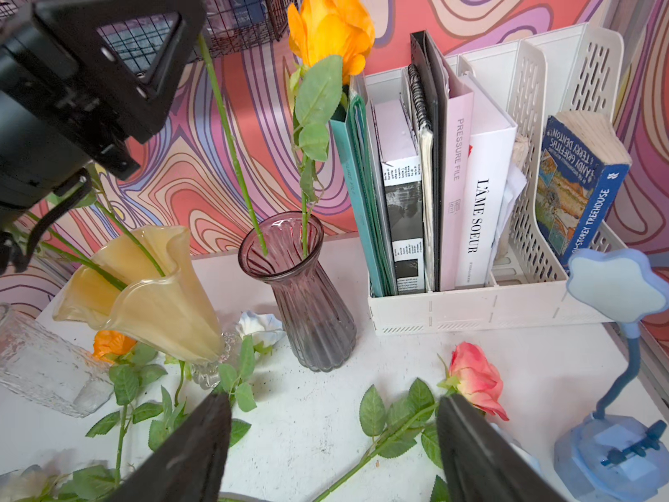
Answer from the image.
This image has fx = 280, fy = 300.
the smoky purple vase at (308, 304) distance to camera (cm) = 34
the file rack at (472, 304) distance from lens (cm) = 38
line length the file rack at (472, 304) to the smoky purple vase at (308, 304) (cm) = 22
the spot at pixel (147, 398) range from camera (cm) = 47
the spot at pixel (38, 381) or the spot at pixel (59, 165) in front = spot at pixel (59, 165)
